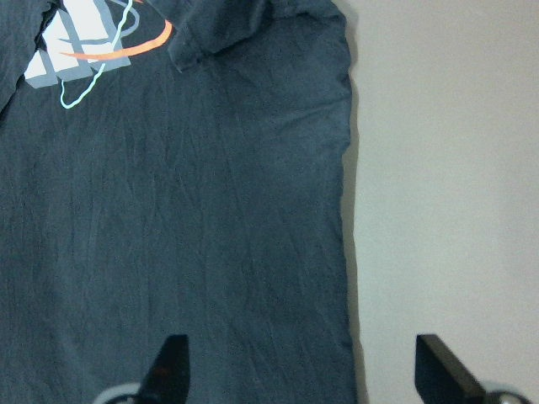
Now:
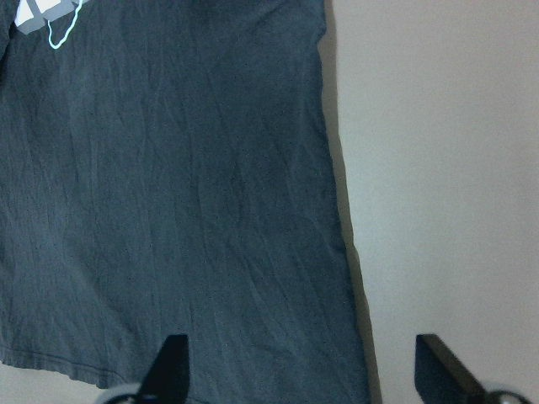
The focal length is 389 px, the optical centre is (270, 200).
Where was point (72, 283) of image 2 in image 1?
[52, 344]
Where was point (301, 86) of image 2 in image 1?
[320, 188]
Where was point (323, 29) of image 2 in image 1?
[348, 143]
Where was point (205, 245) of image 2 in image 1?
[207, 324]
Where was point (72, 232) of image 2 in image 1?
[60, 291]
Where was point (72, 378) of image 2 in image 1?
out of view
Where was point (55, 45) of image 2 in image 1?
[66, 105]
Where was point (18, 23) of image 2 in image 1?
[27, 77]
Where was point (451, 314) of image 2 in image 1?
out of view
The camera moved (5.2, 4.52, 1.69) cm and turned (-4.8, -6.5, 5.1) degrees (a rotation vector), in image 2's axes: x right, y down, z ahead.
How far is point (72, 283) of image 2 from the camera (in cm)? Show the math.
Same point in image 1: (52, 344)
Lens distortion: small
Corrected for the turn = (52, 344) rotated by (4.8, 6.5, -5.1) degrees = (123, 317)
Disparity in x = 123 − 72 = 51 px
Pixels from centre = 123 − 270 = -147 px
Depth = (focal length × move right − pixels from centre × move ahead) ÷ disparity = (389 × 5.2 − (-147) × 1.69) ÷ 51 = (2022.8 − (-248.43)) ÷ 51 = 2271.23 ÷ 51 = 44.5 cm
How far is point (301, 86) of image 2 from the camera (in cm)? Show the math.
Same point in image 1: (320, 188)
Lens distortion: small
Corrected for the turn = (320, 188) rotated by (4.8, 6.5, -5.1) degrees = (363, 148)
Disparity in x = 363 − 301 = 62 px
Pixels from centre = 363 − 270 = 93 px
Depth = (focal length × move right − pixels from centre × move ahead) ÷ disparity = (389 × 5.2 − 93 × 1.69) ÷ 62 = (2022.8 − 157.17) ÷ 62 = 1865.63 ÷ 62 = 30.1 cm
